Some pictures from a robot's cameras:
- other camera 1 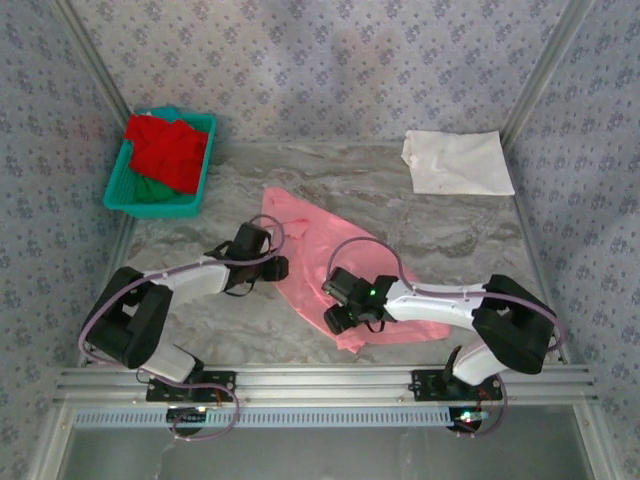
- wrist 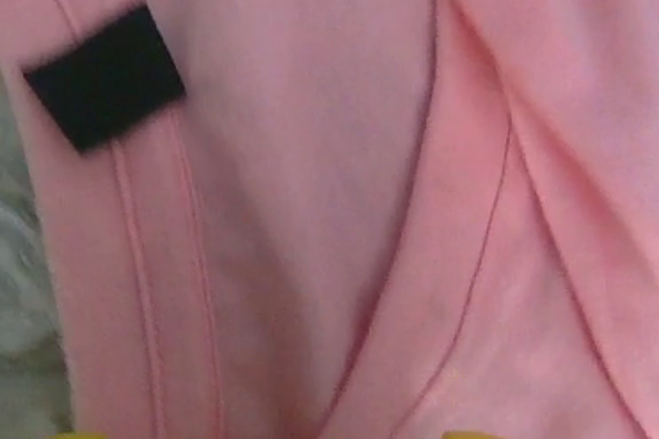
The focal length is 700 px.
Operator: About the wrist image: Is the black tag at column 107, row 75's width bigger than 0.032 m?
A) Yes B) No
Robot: B
